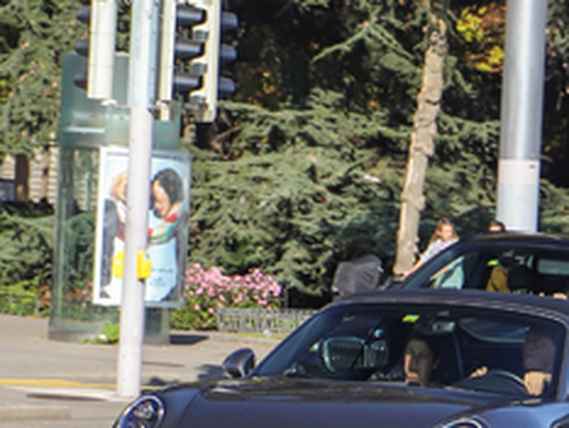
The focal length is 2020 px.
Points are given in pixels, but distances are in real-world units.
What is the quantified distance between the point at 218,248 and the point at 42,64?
19.8 feet

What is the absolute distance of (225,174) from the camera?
37.3 meters

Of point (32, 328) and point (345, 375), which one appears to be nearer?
point (345, 375)

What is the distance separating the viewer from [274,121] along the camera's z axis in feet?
127

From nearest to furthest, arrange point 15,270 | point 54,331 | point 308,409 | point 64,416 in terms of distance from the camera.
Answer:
point 308,409
point 64,416
point 54,331
point 15,270

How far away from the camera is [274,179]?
3653 cm

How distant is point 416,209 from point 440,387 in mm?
23653

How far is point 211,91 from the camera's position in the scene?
20.0m

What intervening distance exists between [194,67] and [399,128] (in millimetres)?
19828

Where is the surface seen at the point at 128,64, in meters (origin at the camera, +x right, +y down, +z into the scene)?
(-1.52, -1.45, 20.00)

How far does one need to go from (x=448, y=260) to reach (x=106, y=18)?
5.69 meters

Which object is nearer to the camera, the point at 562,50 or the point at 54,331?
the point at 54,331

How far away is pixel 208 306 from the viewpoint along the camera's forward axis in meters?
32.2

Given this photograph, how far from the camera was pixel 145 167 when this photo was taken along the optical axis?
2002 cm

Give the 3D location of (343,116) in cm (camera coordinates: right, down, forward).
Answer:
(113, -188, 3896)

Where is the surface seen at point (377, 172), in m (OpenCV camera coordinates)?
(1.77, -0.79, 38.60)

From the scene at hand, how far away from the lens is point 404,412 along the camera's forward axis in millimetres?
8359

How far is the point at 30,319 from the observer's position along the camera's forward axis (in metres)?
33.4

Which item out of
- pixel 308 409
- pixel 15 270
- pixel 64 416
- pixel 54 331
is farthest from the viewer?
pixel 15 270

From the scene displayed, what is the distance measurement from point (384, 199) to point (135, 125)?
59.1 ft

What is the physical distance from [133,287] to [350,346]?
10.6 metres

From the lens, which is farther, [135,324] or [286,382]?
[135,324]

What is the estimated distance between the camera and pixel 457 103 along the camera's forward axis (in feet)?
135
